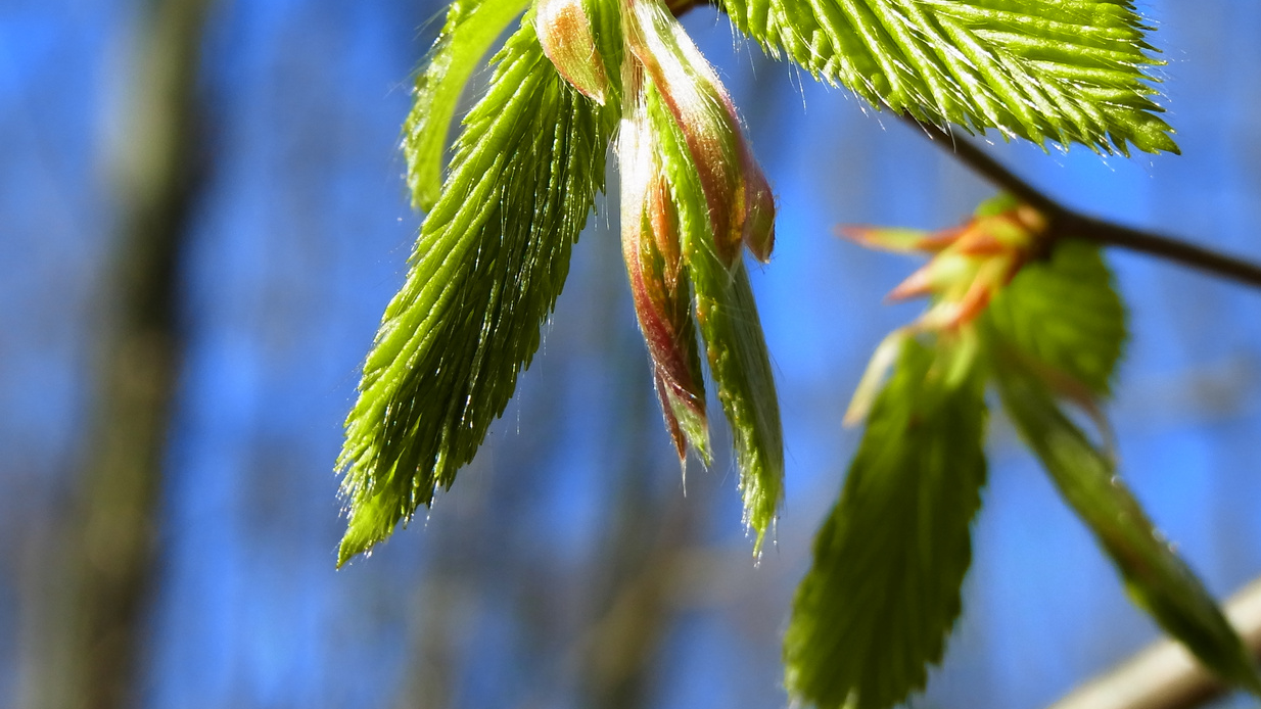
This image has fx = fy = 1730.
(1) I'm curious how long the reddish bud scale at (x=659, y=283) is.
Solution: 1.8 centimetres.
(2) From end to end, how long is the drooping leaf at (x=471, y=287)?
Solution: 2.5 centimetres.
